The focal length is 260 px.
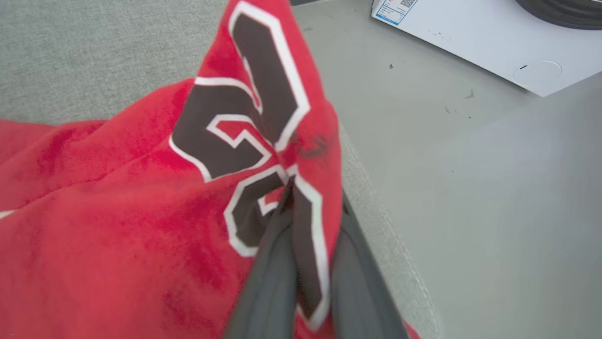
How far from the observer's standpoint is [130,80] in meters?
0.151

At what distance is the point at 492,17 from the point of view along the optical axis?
584 mm

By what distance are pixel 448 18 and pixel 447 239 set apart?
1.772 feet

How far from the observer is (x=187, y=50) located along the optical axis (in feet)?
0.551

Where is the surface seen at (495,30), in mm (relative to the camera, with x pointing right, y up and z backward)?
(495, 352, -615)

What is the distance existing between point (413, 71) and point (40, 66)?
0.754 meters

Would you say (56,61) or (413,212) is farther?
(413,212)

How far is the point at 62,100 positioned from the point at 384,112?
0.620 metres

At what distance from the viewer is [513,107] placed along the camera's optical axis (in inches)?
28.03

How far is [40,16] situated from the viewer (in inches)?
5.82

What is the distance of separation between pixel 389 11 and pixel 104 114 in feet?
2.345

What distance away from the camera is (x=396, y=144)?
2.035 feet

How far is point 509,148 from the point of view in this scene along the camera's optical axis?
0.666 meters

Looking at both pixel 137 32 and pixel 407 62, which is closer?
pixel 137 32

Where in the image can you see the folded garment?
[105, 227]

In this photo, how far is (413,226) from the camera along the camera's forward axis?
0.561 metres

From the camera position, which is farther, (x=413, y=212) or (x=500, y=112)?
(x=500, y=112)

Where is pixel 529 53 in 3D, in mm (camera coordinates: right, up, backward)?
(609, 308, -638)
